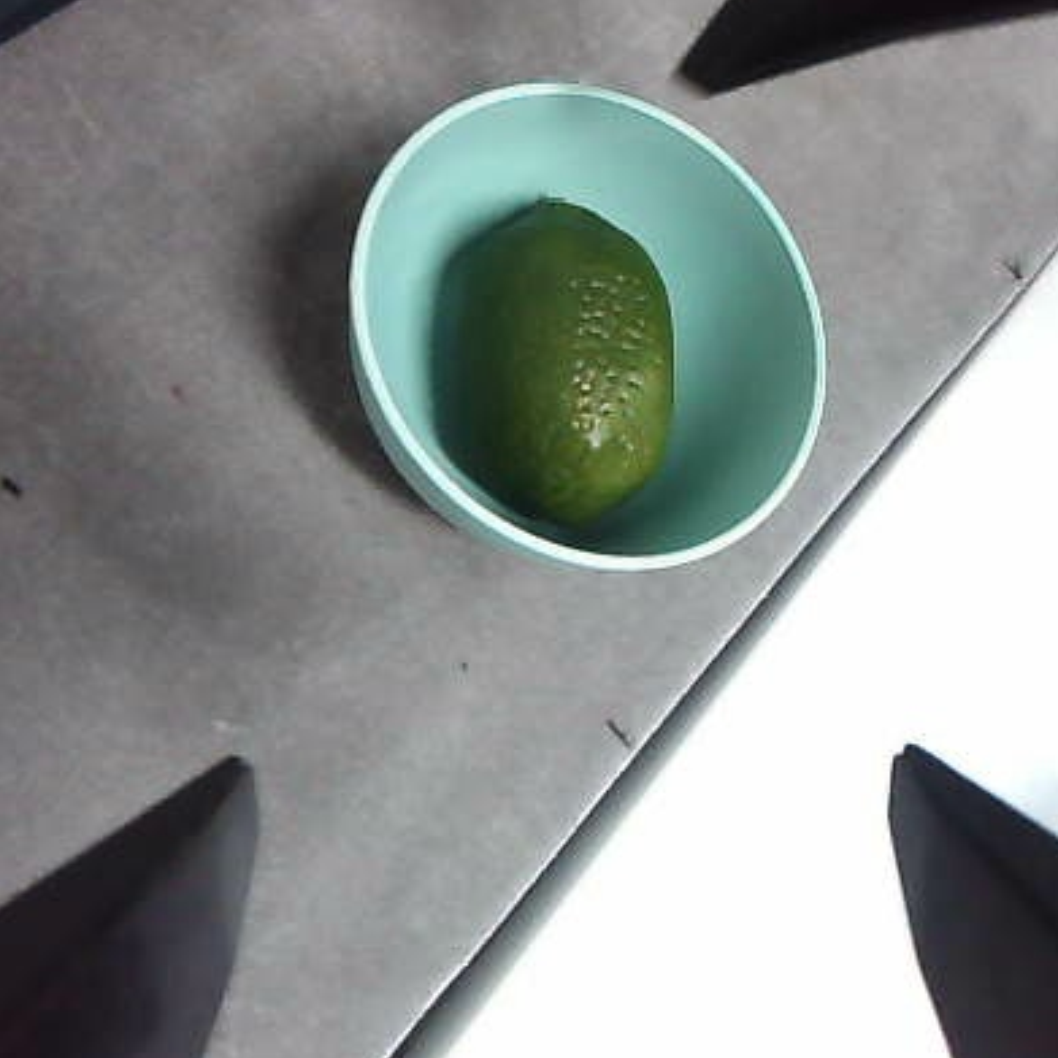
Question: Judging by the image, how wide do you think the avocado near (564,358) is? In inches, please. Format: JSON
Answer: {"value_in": 2}

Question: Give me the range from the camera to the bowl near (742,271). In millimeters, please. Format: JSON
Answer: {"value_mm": 324}

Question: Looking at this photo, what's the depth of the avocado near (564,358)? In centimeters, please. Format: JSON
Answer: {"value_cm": 28}

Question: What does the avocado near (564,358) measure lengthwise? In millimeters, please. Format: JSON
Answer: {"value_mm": 81}

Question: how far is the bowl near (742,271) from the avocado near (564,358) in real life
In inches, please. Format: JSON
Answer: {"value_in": 3}

